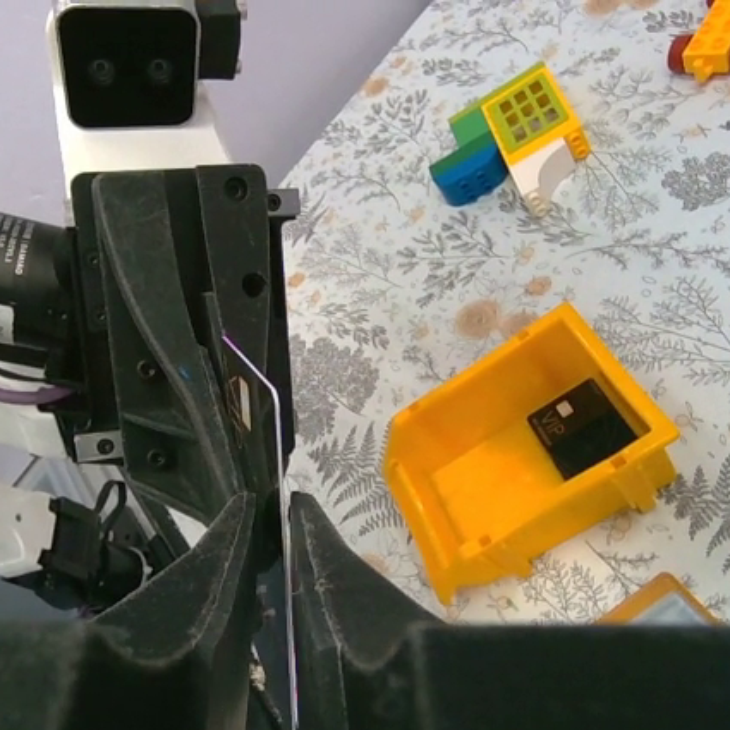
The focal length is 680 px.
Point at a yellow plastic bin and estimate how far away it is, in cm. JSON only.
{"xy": [481, 493], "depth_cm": 50.4}
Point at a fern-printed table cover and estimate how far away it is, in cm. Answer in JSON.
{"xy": [684, 239], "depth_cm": 49.4}
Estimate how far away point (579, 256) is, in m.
0.541
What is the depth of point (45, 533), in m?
0.565
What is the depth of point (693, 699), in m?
0.032
